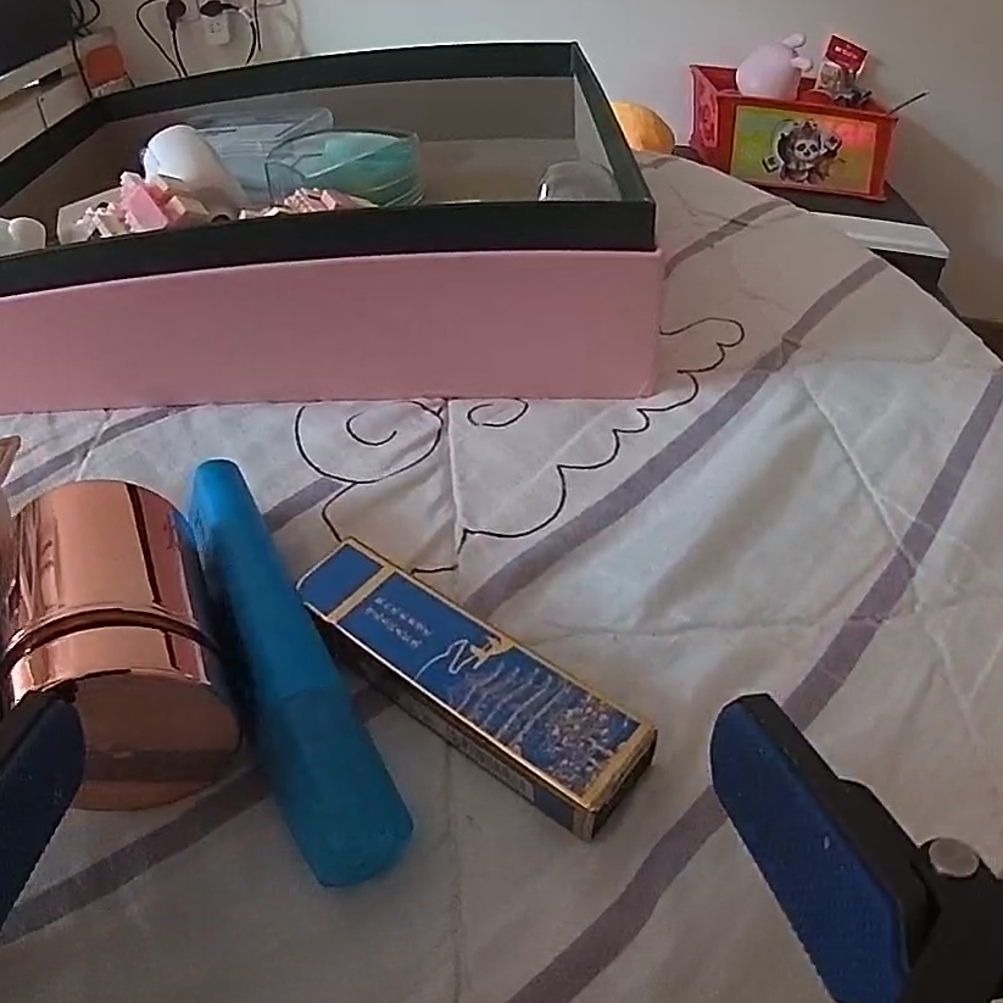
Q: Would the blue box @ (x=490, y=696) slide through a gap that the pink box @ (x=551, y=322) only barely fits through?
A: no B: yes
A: B
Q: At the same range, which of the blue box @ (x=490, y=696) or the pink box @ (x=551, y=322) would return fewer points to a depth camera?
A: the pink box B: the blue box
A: B
